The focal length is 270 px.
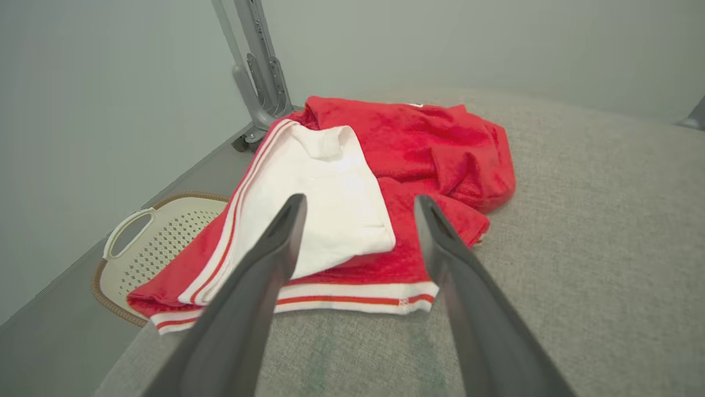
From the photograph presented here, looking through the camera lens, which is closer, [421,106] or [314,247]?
[314,247]

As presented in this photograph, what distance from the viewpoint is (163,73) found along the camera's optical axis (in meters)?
0.576

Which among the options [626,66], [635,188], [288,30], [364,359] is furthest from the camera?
[288,30]

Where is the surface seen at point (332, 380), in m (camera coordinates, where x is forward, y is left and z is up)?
(0.138, 0.011, -0.099)

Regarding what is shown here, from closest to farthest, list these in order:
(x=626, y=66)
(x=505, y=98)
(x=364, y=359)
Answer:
(x=364, y=359) → (x=505, y=98) → (x=626, y=66)

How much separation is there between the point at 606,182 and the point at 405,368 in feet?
0.670

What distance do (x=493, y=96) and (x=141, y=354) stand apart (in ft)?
1.285

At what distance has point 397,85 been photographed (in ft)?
2.220

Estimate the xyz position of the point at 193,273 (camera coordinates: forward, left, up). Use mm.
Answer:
(180, 108, -56)

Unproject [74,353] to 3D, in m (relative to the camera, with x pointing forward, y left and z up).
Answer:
(0.483, 0.538, -0.317)

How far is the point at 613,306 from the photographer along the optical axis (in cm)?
14.1

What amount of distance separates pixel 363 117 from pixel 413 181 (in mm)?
74

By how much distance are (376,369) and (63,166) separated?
671 mm

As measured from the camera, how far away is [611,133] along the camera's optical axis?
0.242 metres

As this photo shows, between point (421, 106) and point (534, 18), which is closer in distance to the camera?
point (421, 106)

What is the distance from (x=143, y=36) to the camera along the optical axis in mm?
522

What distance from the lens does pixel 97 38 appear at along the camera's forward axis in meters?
0.461

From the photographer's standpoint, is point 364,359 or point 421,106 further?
point 421,106

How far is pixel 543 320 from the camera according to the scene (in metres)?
0.142

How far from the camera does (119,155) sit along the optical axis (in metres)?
0.556

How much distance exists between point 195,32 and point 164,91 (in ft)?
0.505

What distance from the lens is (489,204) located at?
0.183 metres

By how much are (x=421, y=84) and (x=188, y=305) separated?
641 millimetres
